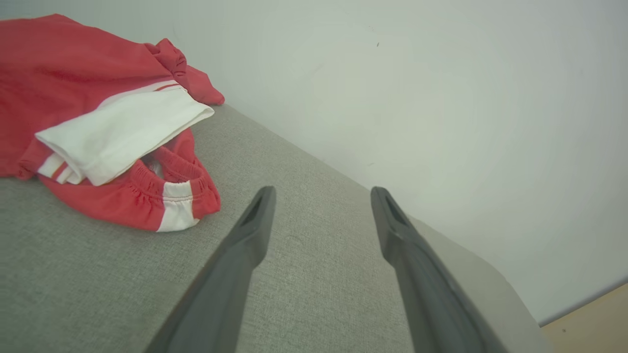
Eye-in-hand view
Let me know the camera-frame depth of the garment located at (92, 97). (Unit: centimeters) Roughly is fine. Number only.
21
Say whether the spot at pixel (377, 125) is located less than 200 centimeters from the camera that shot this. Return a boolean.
true
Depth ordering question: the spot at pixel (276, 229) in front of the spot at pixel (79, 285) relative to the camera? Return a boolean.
false
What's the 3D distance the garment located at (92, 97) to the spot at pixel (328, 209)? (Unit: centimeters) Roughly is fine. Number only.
29
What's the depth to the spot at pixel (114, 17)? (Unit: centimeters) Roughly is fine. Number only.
52
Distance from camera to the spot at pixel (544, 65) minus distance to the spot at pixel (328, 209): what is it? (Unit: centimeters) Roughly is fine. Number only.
20
